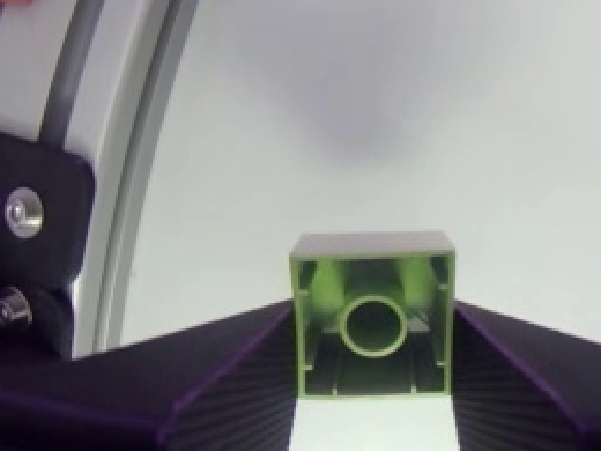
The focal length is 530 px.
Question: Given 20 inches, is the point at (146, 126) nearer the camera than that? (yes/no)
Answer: Yes.

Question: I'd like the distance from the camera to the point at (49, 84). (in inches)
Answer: Around 5.6 inches.

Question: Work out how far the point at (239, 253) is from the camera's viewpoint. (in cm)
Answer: Around 18.1 centimetres.

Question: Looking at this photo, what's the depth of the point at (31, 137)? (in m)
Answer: Around 0.144 metres.

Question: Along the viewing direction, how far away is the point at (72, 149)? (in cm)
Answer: Around 14.4 centimetres.

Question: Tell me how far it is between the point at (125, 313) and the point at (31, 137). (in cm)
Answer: Around 7.4 centimetres.

